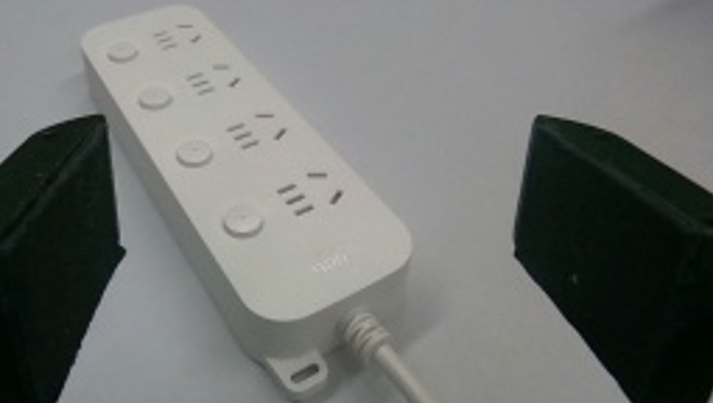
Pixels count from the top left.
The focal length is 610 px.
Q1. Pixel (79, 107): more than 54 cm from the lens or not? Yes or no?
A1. no

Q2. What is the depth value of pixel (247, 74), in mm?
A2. 285 mm

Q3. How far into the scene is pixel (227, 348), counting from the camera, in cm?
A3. 22.1 cm

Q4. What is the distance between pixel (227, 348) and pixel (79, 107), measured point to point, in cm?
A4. 16.7 cm

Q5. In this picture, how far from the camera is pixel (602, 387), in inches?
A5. 8.9 in

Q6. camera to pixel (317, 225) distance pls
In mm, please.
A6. 225 mm

